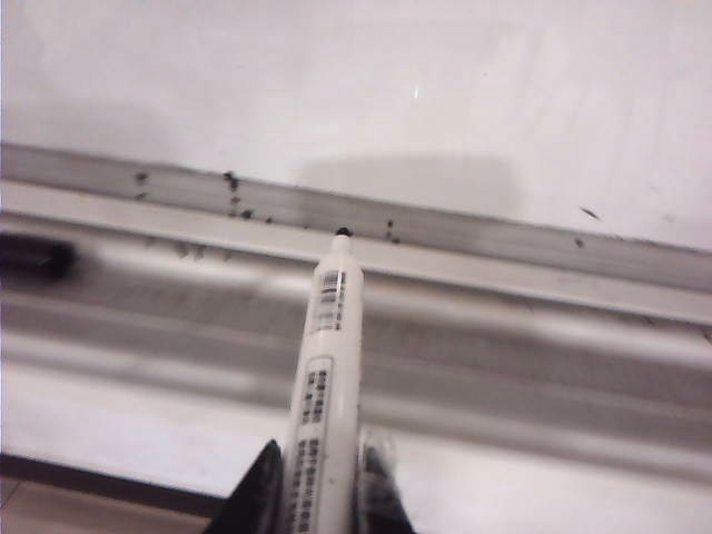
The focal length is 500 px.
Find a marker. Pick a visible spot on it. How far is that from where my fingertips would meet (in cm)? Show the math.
Where the fingertips would meet: pixel (315, 462), depth: about 9.6 cm
Marker: pixel (323, 438), depth: about 9.4 cm
Ahead = object depth - fingertip depth = 9.4 - 9.6 = -0.2 cm
Right of the fingertips: about 0.2 cm
Down from the fingertips: about -0.5 cm
Total distance = sqrt(ahead^2 + right^2 + down^2) = sqrt((-0.2)^2 + 0.2^2 + (-0.5)^2) = 0.6 cm
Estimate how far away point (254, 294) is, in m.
0.201
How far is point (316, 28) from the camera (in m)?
0.155
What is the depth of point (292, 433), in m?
0.098
